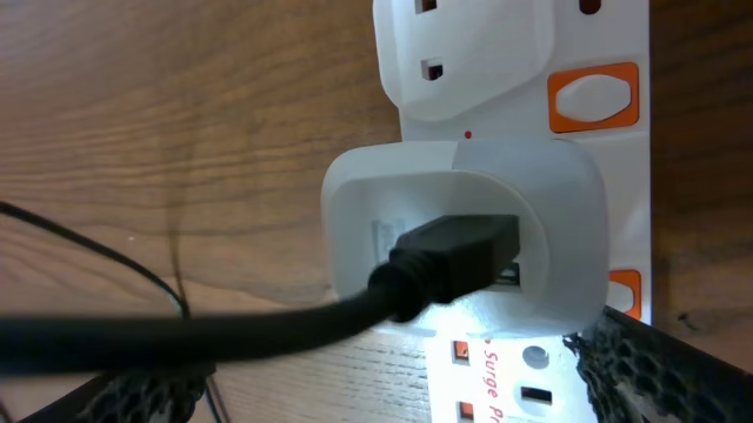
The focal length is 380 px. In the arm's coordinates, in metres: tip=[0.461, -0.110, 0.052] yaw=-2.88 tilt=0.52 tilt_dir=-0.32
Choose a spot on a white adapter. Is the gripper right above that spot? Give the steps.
White adapter: at (401, 183)
Spot straight below the gripper: (442, 276)
Offset right in the picture ≈ 0.007 m, after correcting for the viewing angle (in raw pixels, the point is left of the landing spot)
Offset up in the picture ≈ 0.042 m
Picture right, in the arm's axes = (cos(yaw), sin(yaw)) = (cos(-2.88), sin(-2.88)) = (-0.966, -0.259)
Picture up, in the arm's axes = (-sin(yaw), cos(yaw)) = (0.259, -0.966)
Move = offset right * picture right + offset up * picture up = 0.007 * (-0.966, -0.259) + 0.042 * (0.259, -0.966) = (0.004, -0.042) m
Target = tip + move = (0.461, -0.110) + (0.004, -0.042) = (0.465, -0.152) m
Length of the move = sqrt(0.004^2 + (-0.042)^2) = 0.042 m
Lined up (within 0.02 m)? 0.042 >= 0.02, so no
